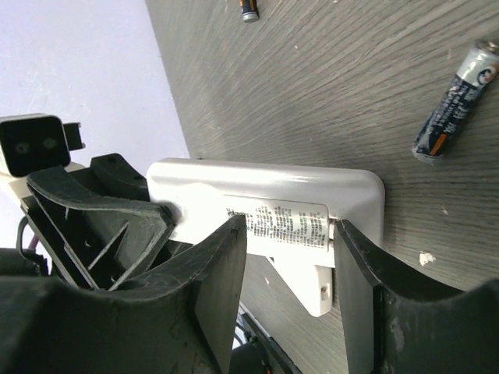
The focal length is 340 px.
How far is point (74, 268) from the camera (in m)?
0.221
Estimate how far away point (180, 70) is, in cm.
50.8
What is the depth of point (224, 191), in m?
0.168
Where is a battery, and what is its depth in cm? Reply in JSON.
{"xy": [485, 60], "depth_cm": 9.0}
